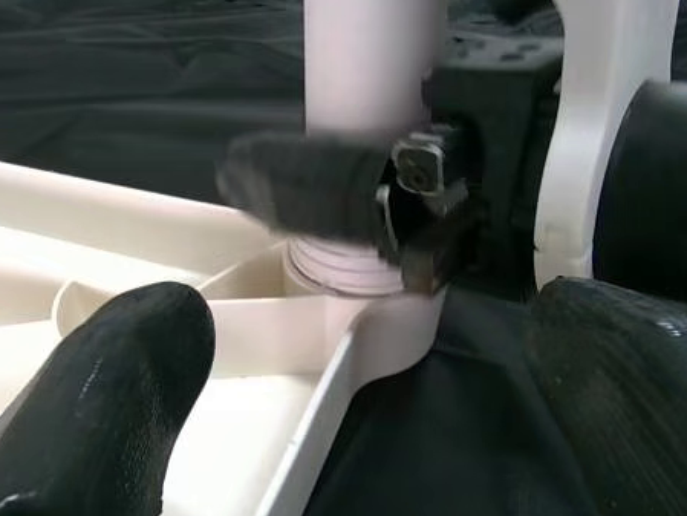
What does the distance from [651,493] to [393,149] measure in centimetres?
7.8

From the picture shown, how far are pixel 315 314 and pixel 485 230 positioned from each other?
0.205 feet

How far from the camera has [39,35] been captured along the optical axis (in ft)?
1.411

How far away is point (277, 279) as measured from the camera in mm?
195

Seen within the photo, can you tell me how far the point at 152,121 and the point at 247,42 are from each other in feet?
0.477

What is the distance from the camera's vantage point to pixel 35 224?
0.703ft

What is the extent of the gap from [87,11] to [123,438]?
0.505m

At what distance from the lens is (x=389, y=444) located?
182 mm

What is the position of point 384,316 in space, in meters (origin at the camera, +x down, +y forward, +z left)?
(0.016, 0.176, -0.012)

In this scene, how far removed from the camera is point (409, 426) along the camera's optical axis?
18.7cm

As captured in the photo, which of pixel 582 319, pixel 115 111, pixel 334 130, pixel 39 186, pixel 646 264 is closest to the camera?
pixel 582 319

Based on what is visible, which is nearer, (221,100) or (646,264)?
(646,264)

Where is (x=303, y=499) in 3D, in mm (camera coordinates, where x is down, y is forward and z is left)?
(61, 154, 10)

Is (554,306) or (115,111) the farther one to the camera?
(115,111)

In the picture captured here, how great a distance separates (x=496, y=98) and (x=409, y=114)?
27 mm

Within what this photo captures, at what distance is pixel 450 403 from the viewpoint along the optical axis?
195 mm

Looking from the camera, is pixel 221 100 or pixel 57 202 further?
pixel 221 100

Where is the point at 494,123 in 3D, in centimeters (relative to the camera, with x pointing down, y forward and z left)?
(-2.6, 12.2, -2.9)

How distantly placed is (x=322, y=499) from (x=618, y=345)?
11.3cm

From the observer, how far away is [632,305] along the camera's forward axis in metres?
0.080

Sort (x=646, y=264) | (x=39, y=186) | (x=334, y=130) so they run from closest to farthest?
(x=646, y=264), (x=334, y=130), (x=39, y=186)

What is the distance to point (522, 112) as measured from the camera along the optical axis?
11.8 cm

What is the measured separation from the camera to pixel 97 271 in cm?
20.3
